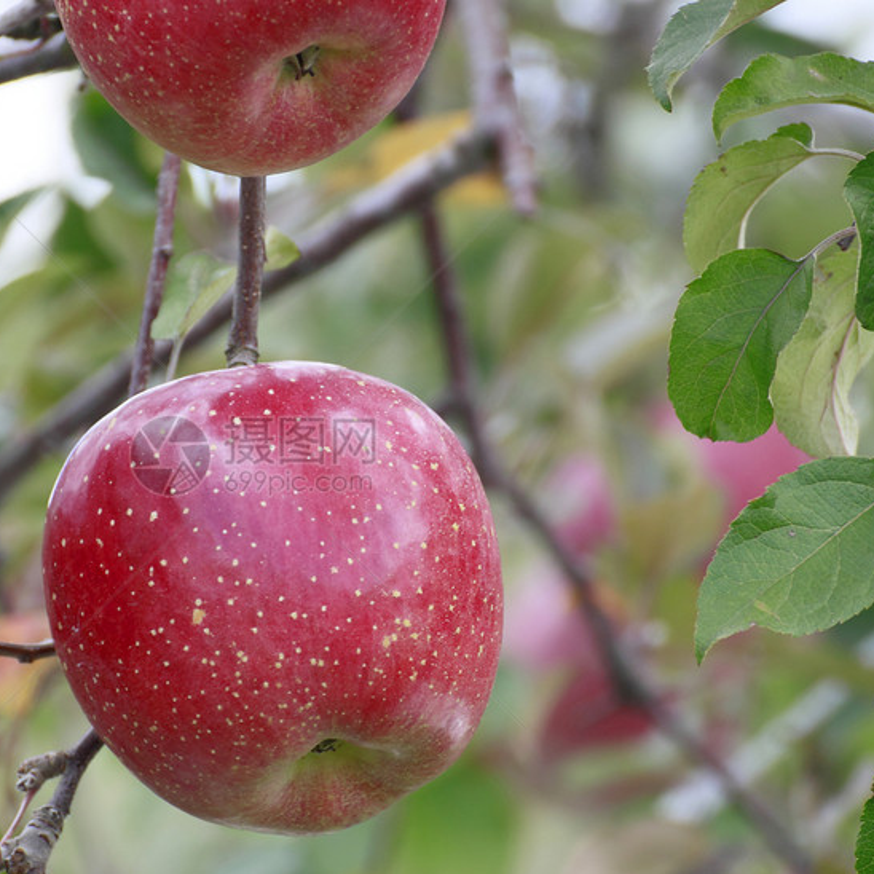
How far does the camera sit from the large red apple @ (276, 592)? 0.337 m.
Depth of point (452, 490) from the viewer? 0.356 m.
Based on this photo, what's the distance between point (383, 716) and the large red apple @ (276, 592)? 0.031 m.
